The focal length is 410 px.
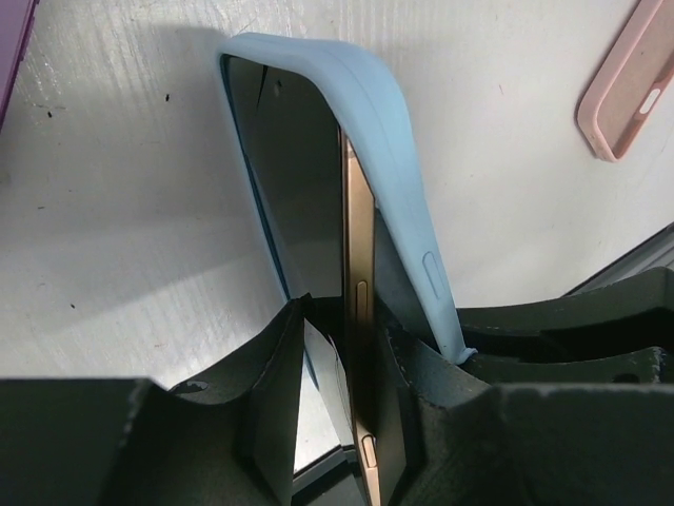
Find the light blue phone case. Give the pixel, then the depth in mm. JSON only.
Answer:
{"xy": [384, 127], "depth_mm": 90}

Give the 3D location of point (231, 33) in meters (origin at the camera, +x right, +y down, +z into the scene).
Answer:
(-0.033, -0.069, 0.120)

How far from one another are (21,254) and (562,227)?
322 mm

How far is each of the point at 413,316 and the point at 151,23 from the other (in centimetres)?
10.7

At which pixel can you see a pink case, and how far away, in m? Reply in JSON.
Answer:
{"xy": [627, 84], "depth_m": 0.270}

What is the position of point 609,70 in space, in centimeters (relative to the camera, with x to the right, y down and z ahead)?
(17.4, -12.5, 25.9)

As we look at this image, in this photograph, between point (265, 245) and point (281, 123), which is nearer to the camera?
point (281, 123)

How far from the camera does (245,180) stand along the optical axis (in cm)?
14.5

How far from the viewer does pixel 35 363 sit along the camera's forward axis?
0.440ft

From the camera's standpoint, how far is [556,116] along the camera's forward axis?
9.67 inches

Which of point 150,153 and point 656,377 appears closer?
point 656,377

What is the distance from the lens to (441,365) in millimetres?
86

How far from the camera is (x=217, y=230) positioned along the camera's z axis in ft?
0.48

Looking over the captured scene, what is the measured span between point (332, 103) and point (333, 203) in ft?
0.09

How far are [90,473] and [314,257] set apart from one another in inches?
4.03

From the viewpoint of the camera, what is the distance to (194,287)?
151 mm

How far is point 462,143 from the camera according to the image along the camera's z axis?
0.21 m

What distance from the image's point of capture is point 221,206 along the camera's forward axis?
142 millimetres

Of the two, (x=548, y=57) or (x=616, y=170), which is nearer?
(x=548, y=57)
